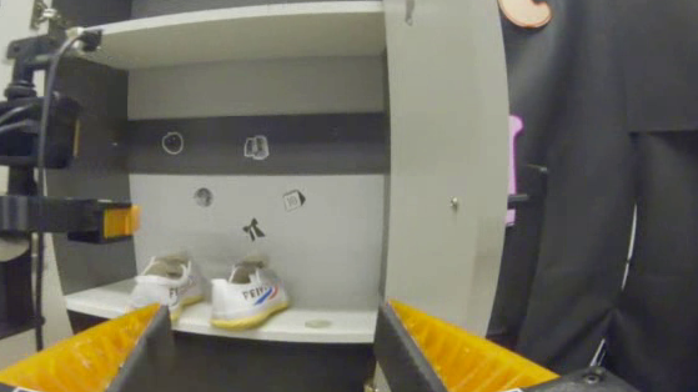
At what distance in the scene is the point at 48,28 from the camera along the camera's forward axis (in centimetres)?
40.2

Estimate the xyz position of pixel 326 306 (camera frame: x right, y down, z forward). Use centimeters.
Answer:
(-3.0, 20.4, 63.0)

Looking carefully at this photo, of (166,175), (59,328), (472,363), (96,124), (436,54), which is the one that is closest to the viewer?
(472,363)

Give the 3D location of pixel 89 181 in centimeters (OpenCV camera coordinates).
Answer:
(-43.0, -1.8, 56.8)

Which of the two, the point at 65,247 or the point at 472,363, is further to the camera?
the point at 65,247

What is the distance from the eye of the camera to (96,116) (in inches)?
22.85

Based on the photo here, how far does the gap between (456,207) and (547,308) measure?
1.05 m

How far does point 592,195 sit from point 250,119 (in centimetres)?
95.3

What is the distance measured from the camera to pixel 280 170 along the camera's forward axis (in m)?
0.72

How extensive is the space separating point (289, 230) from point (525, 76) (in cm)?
76.6

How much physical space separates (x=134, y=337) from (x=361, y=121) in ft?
2.08

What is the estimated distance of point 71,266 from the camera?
0.51 meters

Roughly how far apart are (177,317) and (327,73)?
0.53 m

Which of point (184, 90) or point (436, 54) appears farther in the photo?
point (184, 90)

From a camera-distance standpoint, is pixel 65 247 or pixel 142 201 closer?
pixel 65 247

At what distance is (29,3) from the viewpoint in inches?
13.72

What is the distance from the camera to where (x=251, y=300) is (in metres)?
0.49

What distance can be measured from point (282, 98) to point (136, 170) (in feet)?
1.10

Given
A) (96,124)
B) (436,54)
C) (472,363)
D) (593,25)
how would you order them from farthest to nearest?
(593,25) > (96,124) > (436,54) > (472,363)

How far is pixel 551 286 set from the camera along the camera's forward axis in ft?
3.41

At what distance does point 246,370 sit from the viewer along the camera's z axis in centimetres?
65.6

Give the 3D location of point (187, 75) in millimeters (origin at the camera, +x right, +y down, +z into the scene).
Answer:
(-303, -260, 687)

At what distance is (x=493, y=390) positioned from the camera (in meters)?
0.09
